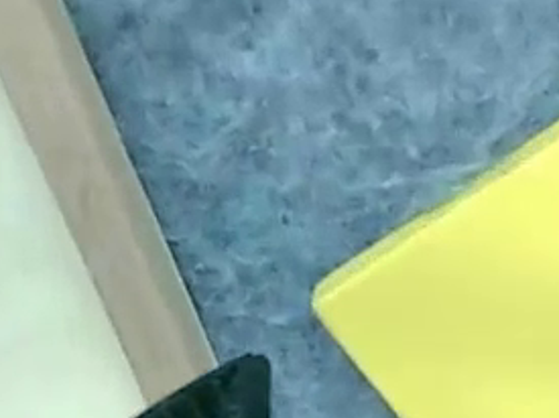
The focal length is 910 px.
The real-world distance between the yellow triangle near column 539, row 305 and the surface at column 513, row 61 is approximately 35 millimetres.
The real-world distance between the surface at column 511, row 17 and the surface at column 387, row 116 is approximately 22 millimetres.
The real-world distance between the surface at column 462, row 90 and the surface at column 27, row 126 is approximately 62 millimetres.
The real-world distance between the surface at column 222, row 325 and the surface at column 517, row 315 is approximately 46 millimetres.
The camera's distance to the yellow triangle near column 539, row 305 comes out to 131 millimetres.
From the viewpoint of this photo, the surface at column 517, row 315 is 131 millimetres away.
